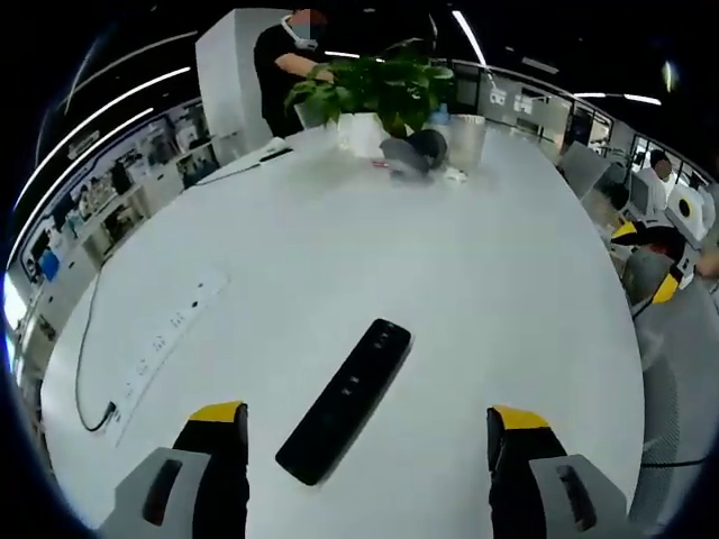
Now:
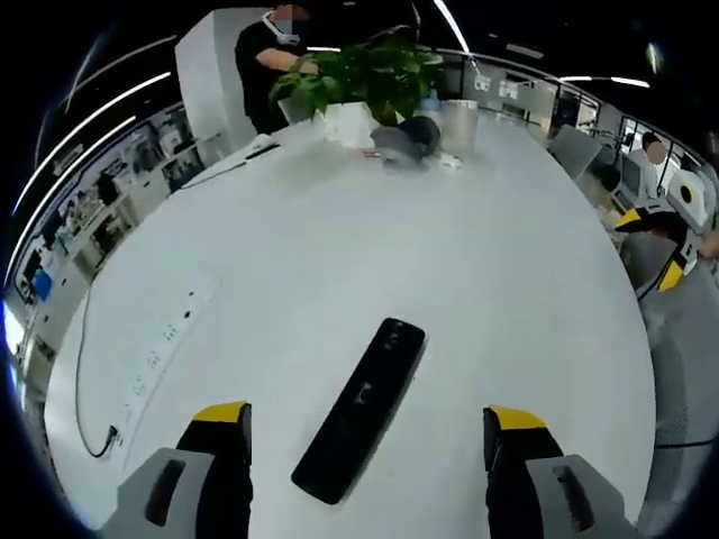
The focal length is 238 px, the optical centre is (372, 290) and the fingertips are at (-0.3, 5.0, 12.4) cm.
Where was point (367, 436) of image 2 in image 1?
[350, 423]
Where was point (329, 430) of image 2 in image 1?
[314, 416]
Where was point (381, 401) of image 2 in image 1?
[365, 394]
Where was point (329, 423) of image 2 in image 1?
[315, 410]
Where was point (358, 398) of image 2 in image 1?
[345, 389]
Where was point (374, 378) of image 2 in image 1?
[361, 373]
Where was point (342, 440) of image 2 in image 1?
[325, 426]
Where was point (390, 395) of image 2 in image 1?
[374, 389]
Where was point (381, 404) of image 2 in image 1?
[365, 397]
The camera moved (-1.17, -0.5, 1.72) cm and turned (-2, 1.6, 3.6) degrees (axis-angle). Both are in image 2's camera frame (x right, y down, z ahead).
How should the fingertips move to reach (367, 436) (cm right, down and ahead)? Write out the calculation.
Same point in image 1: (350, 423)
Lens distortion: too large to triangulate
Depth ~ 14.1 cm
Right of the camera ~ -0.3 cm
Down from the camera ~ 10.0 cm
Offset = (right, down, depth) - fingertips = (-0.3, 10.0, 14.1) - (-0.3, 5.0, 12.4) = (0.0, 5.0, 1.7) cm
Between the fingers? no
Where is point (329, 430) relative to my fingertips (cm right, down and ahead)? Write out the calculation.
Same point in image 1: (314, 416)
Lens distortion: too large to triangulate
Depth ~ 14.2 cm
Right of the camera ~ -3.0 cm
Down from the camera ~ 9.7 cm
Offset = (right, down, depth) - fingertips = (-3.0, 9.7, 14.2) - (-0.3, 5.0, 12.4) = (-2.7, 4.7, 1.8) cm
Between the fingers? no
